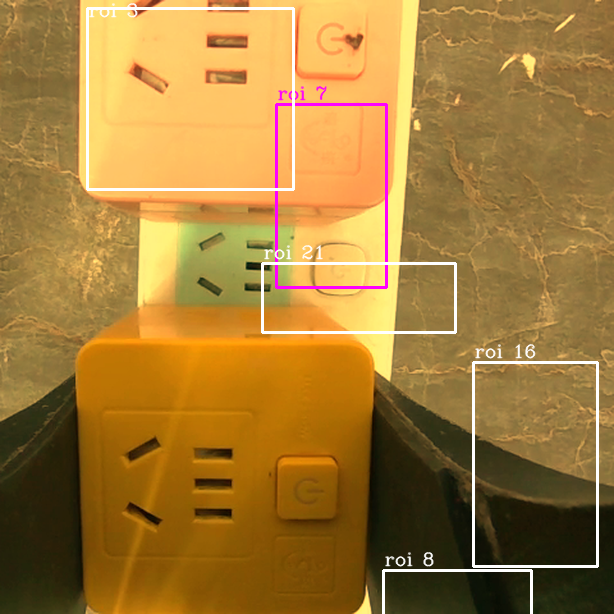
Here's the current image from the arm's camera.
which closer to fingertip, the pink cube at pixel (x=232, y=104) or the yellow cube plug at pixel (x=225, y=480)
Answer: yellow cube plug
